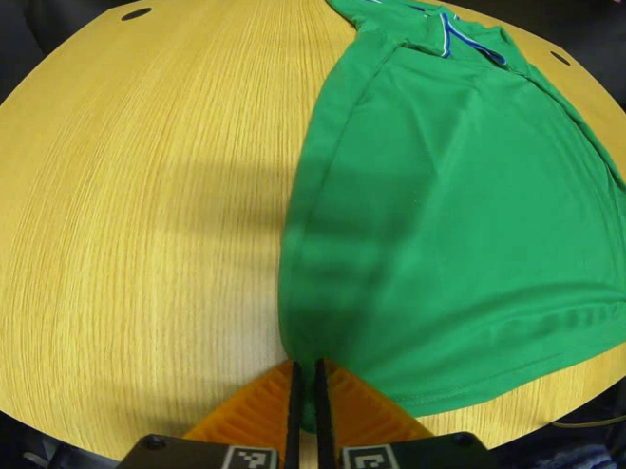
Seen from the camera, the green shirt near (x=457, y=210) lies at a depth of 16.4 centimetres.
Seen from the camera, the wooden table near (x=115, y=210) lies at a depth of 15.1 centimetres.
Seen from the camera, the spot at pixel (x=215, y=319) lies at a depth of 13.3 centimetres.
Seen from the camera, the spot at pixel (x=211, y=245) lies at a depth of 14.8 centimetres.
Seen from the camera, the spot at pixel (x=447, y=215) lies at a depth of 16.1 centimetres.
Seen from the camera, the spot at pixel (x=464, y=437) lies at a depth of 6.1 centimetres.
